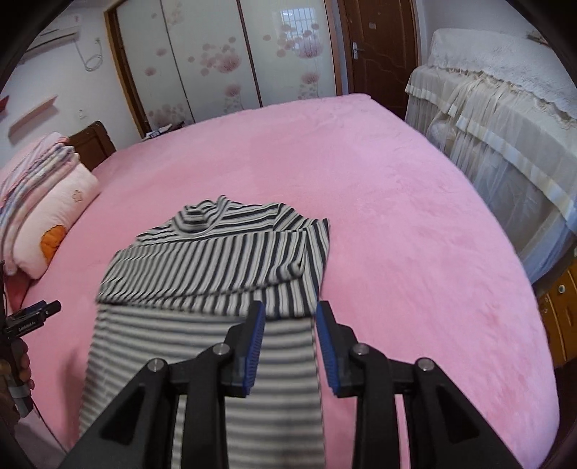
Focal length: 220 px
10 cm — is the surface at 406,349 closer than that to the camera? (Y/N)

N

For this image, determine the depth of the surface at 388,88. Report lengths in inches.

around 73.9 in

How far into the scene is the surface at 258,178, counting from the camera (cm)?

around 51.8 cm

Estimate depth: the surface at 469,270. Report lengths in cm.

around 25.8 cm

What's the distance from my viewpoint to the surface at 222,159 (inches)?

around 26.2 in

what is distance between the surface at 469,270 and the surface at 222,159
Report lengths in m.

around 0.724 m

